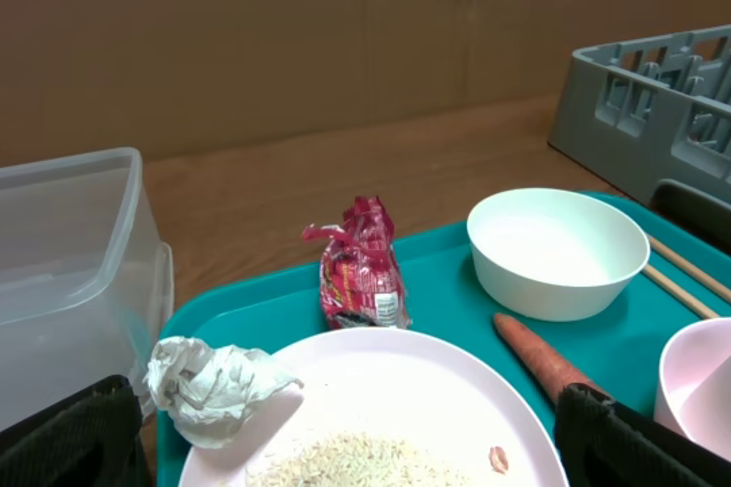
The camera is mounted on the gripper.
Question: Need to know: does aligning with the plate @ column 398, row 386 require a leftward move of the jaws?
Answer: no

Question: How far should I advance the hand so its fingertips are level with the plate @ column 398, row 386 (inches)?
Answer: 5.0 inches

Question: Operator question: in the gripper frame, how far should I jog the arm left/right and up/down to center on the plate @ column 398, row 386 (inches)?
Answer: 1.2 inches to the right, 4.7 inches down

